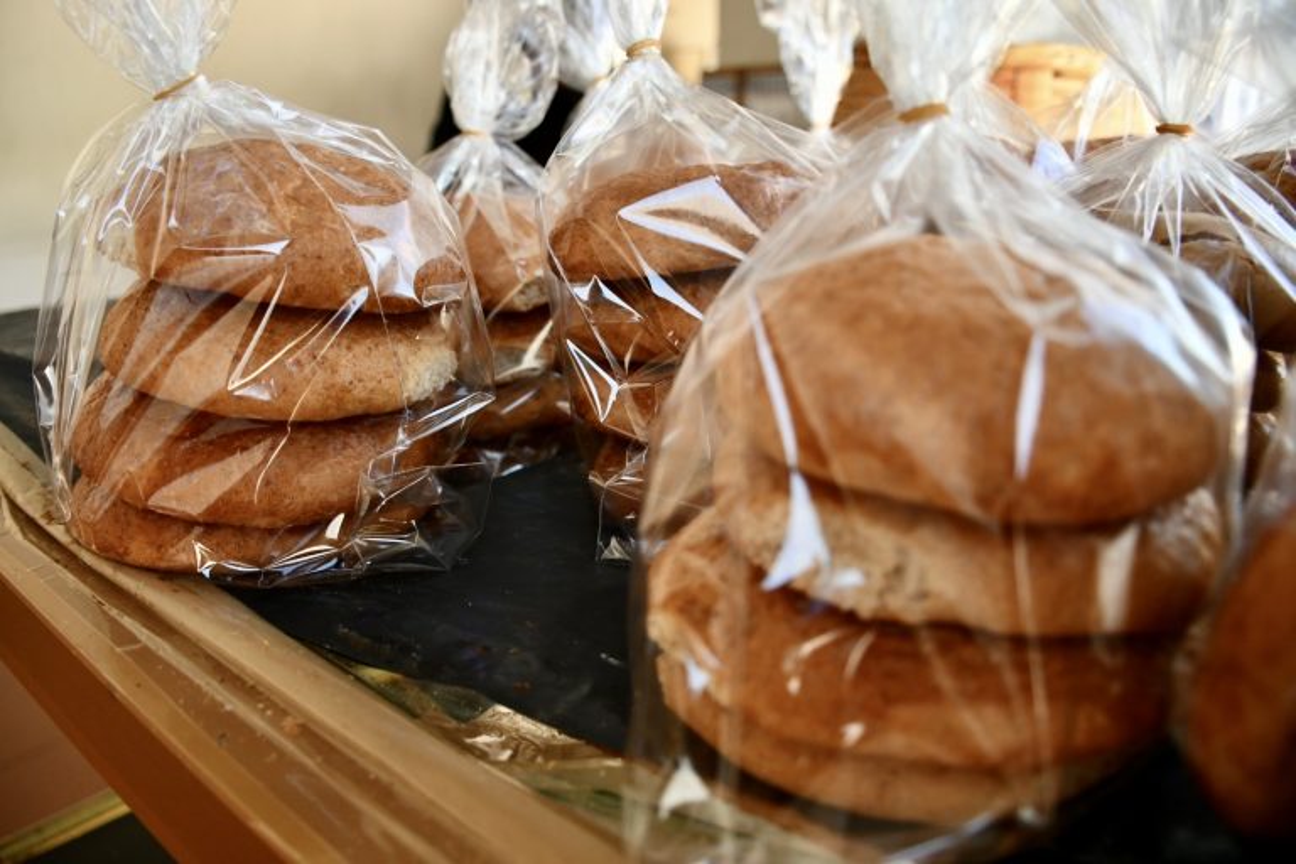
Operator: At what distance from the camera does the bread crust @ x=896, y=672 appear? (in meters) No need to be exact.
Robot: The distance from the camera to the bread crust @ x=896, y=672 is 0.35 meters.
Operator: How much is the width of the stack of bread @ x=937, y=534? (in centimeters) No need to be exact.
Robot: The width of the stack of bread @ x=937, y=534 is 14 centimeters.
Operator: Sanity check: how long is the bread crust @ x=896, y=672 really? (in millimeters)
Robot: Measured along its longest side, the bread crust @ x=896, y=672 is about 138 millimeters.
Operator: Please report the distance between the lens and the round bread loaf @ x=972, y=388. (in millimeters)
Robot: From the lens, the round bread loaf @ x=972, y=388 is about 329 millimeters away.
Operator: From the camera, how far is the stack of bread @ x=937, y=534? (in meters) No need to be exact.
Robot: Along the camera's viewing axis, the stack of bread @ x=937, y=534 is 0.34 meters out.
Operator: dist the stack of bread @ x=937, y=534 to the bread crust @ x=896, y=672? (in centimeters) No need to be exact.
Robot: From the stack of bread @ x=937, y=534 to the bread crust @ x=896, y=672 it is 4 centimeters.
